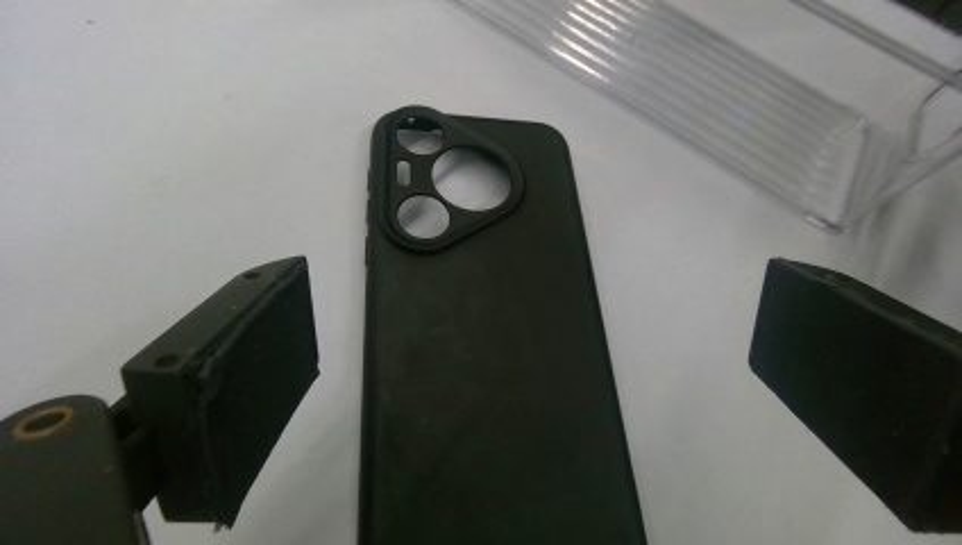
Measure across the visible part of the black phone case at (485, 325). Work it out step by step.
Physical span ≈ 7.5 cm
Endpoints: (366, 325), (602, 325)
Apparent span = 602 − 366 = 236 px
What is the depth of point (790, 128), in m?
0.24
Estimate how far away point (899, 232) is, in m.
0.22
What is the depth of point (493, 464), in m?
0.14
